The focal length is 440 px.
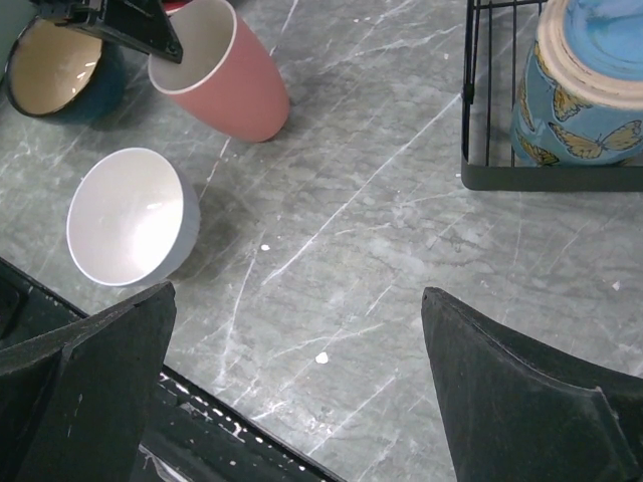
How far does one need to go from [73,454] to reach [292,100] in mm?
364

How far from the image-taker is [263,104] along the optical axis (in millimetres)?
350

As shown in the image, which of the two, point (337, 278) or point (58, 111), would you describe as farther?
point (58, 111)

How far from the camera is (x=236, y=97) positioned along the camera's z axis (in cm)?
32.6

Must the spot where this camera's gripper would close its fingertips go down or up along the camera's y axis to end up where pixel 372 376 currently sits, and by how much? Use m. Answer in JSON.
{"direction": "down", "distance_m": 0.086}

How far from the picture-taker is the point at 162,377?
38.7cm

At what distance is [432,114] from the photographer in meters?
0.365

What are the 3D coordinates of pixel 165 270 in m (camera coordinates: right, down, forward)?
(-0.126, 0.024, 0.348)

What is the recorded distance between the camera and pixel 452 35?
373 millimetres

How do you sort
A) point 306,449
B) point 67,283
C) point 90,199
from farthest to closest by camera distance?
point 67,283 > point 90,199 > point 306,449

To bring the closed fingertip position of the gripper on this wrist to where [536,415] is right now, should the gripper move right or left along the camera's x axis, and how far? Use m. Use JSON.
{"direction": "right", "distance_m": 0.044}

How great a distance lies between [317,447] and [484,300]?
17.0 cm

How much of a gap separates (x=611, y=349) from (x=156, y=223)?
1.211ft

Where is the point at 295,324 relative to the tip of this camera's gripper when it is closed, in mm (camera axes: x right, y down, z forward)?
(-13, 52, 213)

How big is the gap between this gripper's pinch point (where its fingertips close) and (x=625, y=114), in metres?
0.176

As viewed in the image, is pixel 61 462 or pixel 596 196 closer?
pixel 61 462

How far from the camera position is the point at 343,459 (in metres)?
0.331

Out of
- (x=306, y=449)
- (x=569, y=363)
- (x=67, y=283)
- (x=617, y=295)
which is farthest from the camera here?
(x=67, y=283)

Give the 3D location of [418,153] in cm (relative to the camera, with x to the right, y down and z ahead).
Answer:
(8.0, -7.3, 36.2)

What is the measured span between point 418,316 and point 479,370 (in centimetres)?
24.5

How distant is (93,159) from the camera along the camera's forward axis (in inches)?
18.19

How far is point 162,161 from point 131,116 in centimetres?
14.0

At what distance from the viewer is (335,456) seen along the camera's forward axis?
13.09 inches

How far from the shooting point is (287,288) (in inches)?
14.57

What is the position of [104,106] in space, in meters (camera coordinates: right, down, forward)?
(-0.220, -0.136, 0.434)

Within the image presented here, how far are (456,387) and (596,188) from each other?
0.799 ft

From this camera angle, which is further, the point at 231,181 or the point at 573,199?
the point at 231,181
